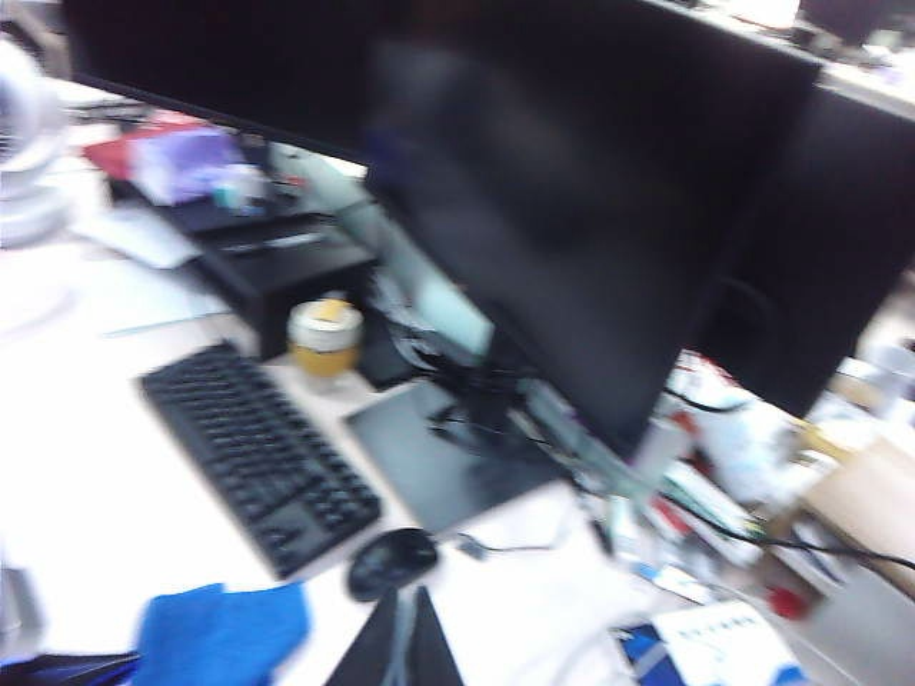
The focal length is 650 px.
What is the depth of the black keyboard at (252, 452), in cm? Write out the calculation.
Physical size: about 12.8 cm
Opposite edges: (213, 482), (302, 417)
Size in pixels = sqrt((302 - 213)^2 + (482 - 417)^2) = 110 px
Distance from the camera = focal length * physical size / size in pixels = 650 * 12.8 / 110 = 75.6 cm
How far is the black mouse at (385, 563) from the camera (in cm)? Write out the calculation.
Physical size: about 10.4 cm
Opposite edges: (348, 583), (433, 539)
Size in pixels = sqrt((433 - 348)^2 + (583 - 539)^2) = 96 px
Distance from the camera = focal length * physical size / size in pixels = 650 * 10.4 / 96 = 70.4 cm
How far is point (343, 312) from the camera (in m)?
0.87
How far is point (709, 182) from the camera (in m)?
0.42
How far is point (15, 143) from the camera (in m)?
1.00
